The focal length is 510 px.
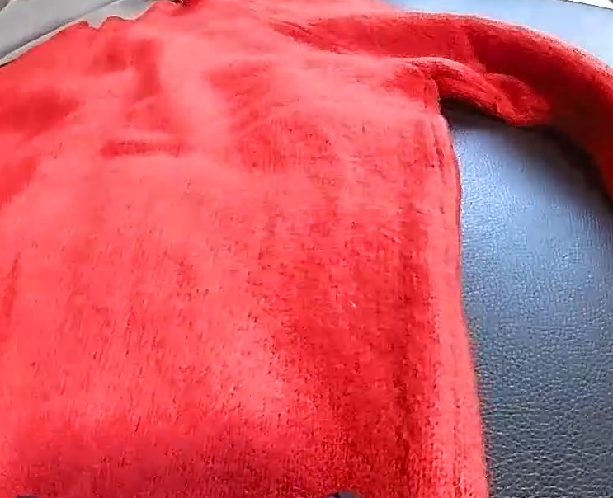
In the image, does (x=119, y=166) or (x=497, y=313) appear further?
(x=119, y=166)

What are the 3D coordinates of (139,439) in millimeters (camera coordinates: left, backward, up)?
(41, -113, -46)

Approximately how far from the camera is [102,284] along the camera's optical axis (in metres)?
0.151

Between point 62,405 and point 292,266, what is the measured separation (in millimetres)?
76

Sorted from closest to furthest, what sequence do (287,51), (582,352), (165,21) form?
1. (582,352)
2. (287,51)
3. (165,21)

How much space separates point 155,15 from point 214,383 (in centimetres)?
33.4

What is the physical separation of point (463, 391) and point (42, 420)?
11.2 centimetres

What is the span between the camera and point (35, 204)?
192 millimetres

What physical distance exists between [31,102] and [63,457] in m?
0.247

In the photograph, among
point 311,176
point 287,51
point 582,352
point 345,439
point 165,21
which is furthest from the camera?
point 165,21

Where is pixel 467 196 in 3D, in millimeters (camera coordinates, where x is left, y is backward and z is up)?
(-65, -196, 23)

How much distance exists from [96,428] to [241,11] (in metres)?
0.302

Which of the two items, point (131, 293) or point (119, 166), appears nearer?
point (131, 293)

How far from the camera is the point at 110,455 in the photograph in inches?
4.35

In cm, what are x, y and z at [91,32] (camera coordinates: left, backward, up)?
(16.7, -37.9, 19.4)

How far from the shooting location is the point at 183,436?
0.113 metres

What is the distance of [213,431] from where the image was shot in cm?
11.3

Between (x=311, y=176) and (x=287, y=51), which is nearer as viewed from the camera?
(x=311, y=176)

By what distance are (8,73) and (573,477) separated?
1.446 feet

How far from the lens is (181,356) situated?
128 mm

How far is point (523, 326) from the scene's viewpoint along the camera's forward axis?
0.151m

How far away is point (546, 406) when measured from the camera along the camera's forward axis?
0.131 meters

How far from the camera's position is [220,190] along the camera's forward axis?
0.579 ft
